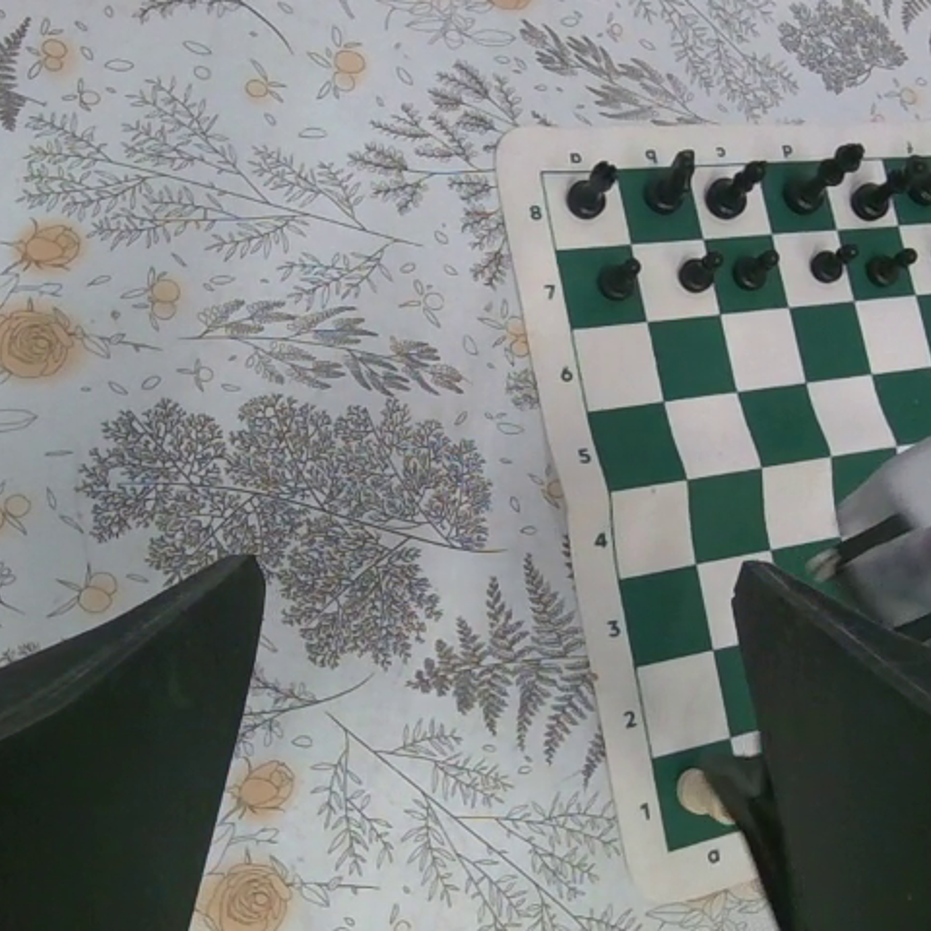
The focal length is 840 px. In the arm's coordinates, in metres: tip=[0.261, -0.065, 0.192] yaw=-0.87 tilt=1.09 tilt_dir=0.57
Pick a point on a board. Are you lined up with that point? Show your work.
Board: at (730, 396)
Spot straight below the gripper: (389, 614)
Offset right in the picture ≈ 0.150 m
Offset up in the picture ≈ 0.100 m
Picture right, in the arm's axes = (cos(yaw), sin(yaw)) = (cos(-0.87), sin(-0.87)) = (0.645, -0.764)
Picture up, in the arm's axes = (-sin(yaw), cos(yaw)) = (0.764, 0.645)
Move = offset right × picture right + offset up × picture up = 0.150 × (0.645, -0.764) + 0.100 × (0.764, 0.645) = (0.173, -0.050) m
Goal = tip + move = (0.261, -0.065) + (0.173, -0.050) = (0.434, -0.115) m
Distance to move = √(0.173² + (-0.050)²) = 0.180 m
Lined up (within 0.02 m)? 0.180 ≥ 0.02, so no
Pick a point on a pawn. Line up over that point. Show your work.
Pawn: at (827, 262)
Spot straight below the gripper: (389, 614)
Offset right in the picture ≈ 0.201 m
Offset up in the picture ≈ 0.168 m
Picture right, in the arm's axes = (cos(yaw), sin(yaw)) = (cos(-0.87), sin(-0.87)) = (0.645, -0.764)
Picture up, in the arm's axes = (-sin(yaw), cos(yaw)) = (0.764, 0.645)
Move = offset right × picture right + offset up × picture up = 0.201 × (0.645, -0.764) + 0.168 × (0.764, 0.645) = (0.258, -0.045) m
Goal = tip + move = (0.261, -0.065) + (0.258, -0.045) = (0.519, -0.110) m
Distance to move = √(0.258² + (-0.045)²) = 0.262 m
Lined up before moving (within 0.02 m)? 0.262 ≥ 0.02, so no
